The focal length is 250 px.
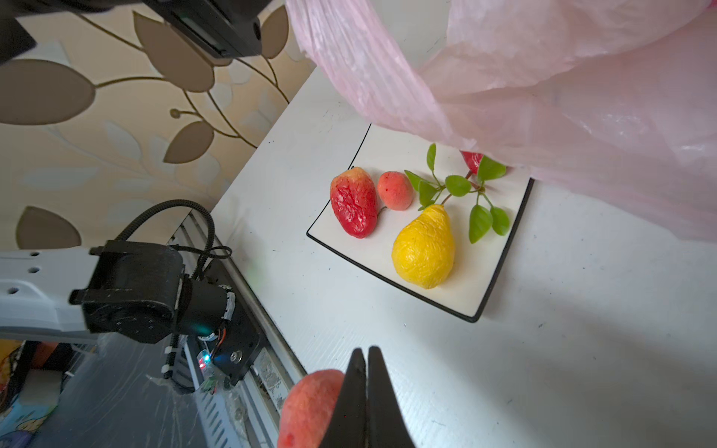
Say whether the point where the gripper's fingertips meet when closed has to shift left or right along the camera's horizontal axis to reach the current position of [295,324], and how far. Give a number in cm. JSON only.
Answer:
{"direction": "left", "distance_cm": 8.4}

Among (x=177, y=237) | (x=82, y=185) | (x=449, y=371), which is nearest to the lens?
(x=449, y=371)

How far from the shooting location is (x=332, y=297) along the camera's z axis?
290 mm

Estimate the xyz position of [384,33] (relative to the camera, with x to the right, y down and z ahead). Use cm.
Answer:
(0.6, -6.1, 8.9)

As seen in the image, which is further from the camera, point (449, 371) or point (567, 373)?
point (449, 371)

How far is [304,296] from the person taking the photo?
0.311 metres

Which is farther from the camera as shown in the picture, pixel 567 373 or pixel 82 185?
pixel 82 185

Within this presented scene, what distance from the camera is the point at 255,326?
0.315m

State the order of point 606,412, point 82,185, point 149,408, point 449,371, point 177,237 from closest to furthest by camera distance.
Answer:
point 606,412, point 449,371, point 149,408, point 82,185, point 177,237

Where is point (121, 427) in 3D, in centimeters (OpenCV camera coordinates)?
(-36.0, 28.8, 36.9)

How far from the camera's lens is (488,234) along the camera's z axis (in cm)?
21.9

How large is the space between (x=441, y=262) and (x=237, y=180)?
0.486m

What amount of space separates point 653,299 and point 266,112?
0.684m

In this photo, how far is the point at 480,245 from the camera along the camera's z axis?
0.218 metres

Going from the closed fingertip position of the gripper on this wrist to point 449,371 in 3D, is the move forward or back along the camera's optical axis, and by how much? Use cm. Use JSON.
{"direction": "forward", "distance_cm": 10.9}

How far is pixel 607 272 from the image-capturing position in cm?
18.1

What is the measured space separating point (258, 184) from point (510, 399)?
47.0 centimetres

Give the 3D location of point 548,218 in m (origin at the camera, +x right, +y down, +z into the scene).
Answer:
(0.155, 0.001, 0.215)

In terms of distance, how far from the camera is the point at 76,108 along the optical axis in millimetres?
408

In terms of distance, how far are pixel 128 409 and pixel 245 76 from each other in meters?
0.595

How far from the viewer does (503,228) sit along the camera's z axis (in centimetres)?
20.9

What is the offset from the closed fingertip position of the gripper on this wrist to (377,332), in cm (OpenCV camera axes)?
(1.2, 5.5, 15.2)

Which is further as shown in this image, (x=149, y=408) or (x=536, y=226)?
(x=149, y=408)

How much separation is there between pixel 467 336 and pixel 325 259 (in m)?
0.181

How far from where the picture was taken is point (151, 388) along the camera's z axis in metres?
0.372

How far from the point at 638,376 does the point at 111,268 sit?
0.438 m

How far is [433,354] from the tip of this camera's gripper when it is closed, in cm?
14.6
